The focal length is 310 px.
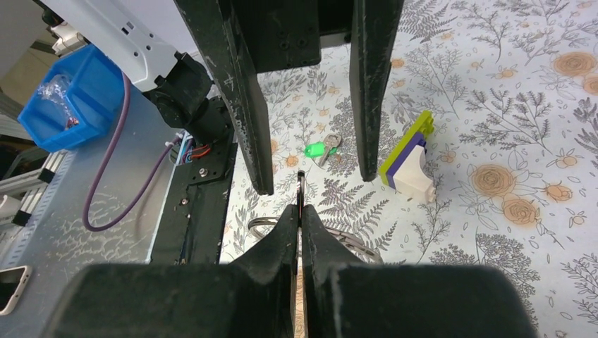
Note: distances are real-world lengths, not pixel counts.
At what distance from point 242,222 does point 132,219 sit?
22.4 cm

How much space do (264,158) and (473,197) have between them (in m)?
0.268

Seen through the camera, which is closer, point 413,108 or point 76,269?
point 413,108

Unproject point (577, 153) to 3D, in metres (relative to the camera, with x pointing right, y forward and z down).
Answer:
(0.276, 0.302, -0.019)

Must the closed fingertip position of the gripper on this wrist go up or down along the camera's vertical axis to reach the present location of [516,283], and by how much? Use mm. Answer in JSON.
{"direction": "down", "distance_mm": 80}

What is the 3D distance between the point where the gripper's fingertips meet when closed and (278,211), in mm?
260

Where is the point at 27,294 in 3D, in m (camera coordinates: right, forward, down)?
(-0.467, 0.513, 0.208)

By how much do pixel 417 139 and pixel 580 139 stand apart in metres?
0.157

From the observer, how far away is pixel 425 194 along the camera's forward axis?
31.4 cm

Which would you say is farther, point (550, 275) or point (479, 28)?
point (479, 28)

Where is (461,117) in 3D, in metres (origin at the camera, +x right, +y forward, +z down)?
(0.197, 0.374, -0.068)

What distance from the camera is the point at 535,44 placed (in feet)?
1.268

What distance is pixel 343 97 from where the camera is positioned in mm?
470

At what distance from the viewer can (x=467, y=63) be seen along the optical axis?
16.27 inches

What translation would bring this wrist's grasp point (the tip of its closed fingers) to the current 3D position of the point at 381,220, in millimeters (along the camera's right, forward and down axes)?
(91, 195, 36)

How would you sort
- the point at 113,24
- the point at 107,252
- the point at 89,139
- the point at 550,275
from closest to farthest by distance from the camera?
the point at 550,275
the point at 113,24
the point at 107,252
the point at 89,139

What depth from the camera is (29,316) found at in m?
0.483

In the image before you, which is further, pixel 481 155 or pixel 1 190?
pixel 1 190

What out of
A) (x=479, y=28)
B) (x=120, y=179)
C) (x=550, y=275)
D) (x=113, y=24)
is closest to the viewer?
(x=550, y=275)

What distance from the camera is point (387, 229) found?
0.336 metres

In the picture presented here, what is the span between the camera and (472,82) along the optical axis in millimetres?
394

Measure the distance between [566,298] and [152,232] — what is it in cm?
50.4

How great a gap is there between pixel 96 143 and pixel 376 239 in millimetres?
688

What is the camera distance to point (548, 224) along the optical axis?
28.0cm

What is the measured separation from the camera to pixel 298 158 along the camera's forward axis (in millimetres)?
440

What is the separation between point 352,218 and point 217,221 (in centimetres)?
19.6

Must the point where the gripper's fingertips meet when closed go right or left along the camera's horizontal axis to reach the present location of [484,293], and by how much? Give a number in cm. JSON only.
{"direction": "right", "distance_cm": 2.0}
